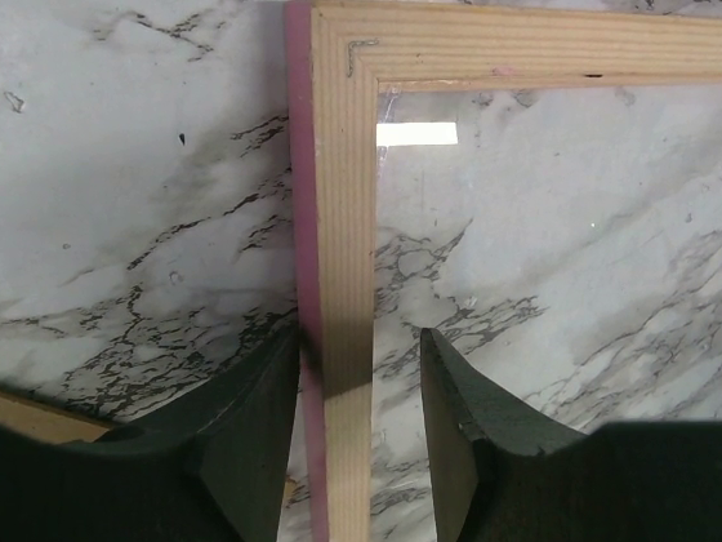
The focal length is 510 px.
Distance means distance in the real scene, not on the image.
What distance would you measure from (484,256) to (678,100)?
9.5 centimetres

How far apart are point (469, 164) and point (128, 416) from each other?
12.3 centimetres

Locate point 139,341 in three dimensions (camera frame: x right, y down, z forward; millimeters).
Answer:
(-58, 18, 135)

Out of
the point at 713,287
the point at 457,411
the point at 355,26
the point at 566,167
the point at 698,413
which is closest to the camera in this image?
the point at 457,411

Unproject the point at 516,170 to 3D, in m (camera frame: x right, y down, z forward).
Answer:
(0.051, -0.032, 0.162)

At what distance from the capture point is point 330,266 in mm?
128

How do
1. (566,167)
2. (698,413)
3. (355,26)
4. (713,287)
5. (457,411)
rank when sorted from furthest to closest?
(698,413), (713,287), (566,167), (355,26), (457,411)

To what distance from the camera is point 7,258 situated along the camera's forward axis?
0.115 metres

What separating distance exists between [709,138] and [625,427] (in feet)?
0.697

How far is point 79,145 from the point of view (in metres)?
0.111

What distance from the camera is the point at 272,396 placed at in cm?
11.4

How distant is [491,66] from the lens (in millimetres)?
123

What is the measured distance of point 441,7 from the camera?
11.2 centimetres

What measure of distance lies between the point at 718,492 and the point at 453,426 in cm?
5.6

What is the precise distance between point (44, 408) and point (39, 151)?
0.206 feet

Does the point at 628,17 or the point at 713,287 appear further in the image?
the point at 713,287

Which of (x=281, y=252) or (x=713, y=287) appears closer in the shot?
(x=281, y=252)

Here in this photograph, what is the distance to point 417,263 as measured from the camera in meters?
0.161

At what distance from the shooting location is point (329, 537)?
17.3cm

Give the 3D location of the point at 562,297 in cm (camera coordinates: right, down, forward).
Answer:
(8.0, 1.1, 19.7)

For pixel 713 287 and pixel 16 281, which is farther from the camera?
pixel 713 287

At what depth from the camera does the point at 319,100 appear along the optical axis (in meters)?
0.110

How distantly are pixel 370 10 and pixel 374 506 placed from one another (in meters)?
0.178
